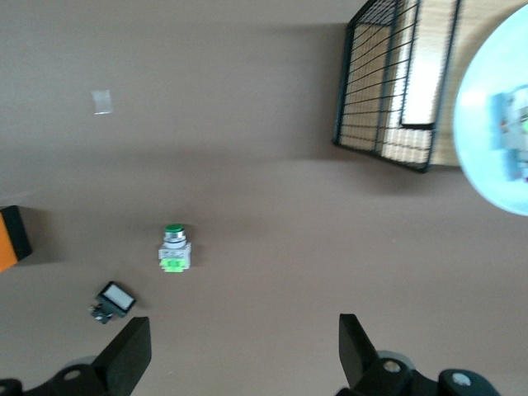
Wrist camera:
**If the arms must not cross, with one working from the image's left and the other from its right, which object goes to the right arm, the button at (512, 132) or the green-and-silver switch at (175, 247)?**
The button

**Using a camera frame where z increases straight out from the lens, is the z value of the button at (512, 132) smaller than that of the green-and-silver switch at (175, 247)?**
Yes

**If a vertical crop line were drawn between the green-and-silver switch at (175, 247) and the button at (512, 132), which side, right or left, should you keep to retain the green-and-silver switch at (175, 247)?**
Left

**Measuring in pixels up from the bottom edge of the photo, is the button at (512, 132) at a greater height than the green-and-silver switch at (175, 247)?**
Yes

**With fake shallow focus locked on the nearest part of the scene, which of the button at (512, 132) or the green-and-silver switch at (175, 247) would look softer?**
The green-and-silver switch

